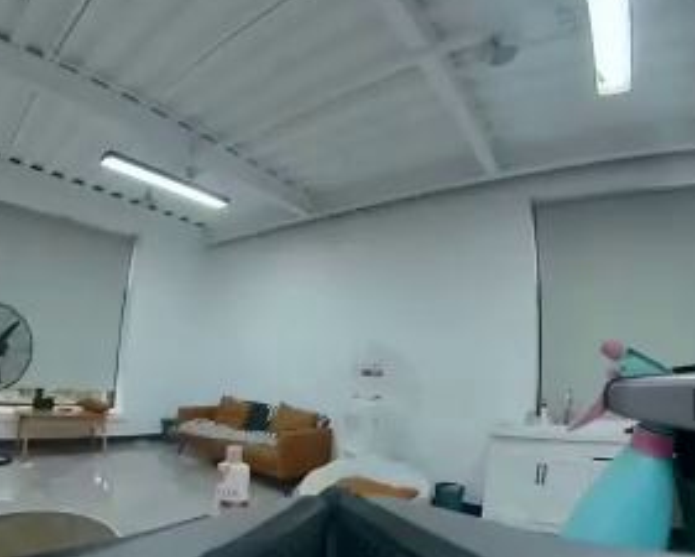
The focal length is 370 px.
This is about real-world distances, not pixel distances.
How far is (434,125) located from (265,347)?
279.3 cm

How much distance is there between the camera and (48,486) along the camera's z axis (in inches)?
82.89

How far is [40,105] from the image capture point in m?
2.206

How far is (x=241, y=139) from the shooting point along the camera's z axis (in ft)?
9.415

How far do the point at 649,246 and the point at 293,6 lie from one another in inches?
111.45

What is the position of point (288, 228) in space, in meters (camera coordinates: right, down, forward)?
(-0.669, -0.567, 4.186)

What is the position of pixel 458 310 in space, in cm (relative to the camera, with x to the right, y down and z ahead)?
(91.4, 25.9, 300.7)

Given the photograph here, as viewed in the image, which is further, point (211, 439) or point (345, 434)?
point (211, 439)

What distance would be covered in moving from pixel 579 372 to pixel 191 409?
383.2 centimetres

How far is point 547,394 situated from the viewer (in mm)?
2556

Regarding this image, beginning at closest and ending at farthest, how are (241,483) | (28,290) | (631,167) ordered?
(241,483), (631,167), (28,290)

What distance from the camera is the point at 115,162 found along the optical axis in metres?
2.371

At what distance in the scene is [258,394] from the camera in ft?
12.859

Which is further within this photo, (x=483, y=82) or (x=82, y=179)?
(x=82, y=179)

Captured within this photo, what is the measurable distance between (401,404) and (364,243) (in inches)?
60.59

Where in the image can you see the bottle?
(624, 498)

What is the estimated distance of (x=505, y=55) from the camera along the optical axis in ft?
4.979

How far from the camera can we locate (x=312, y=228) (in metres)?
3.989
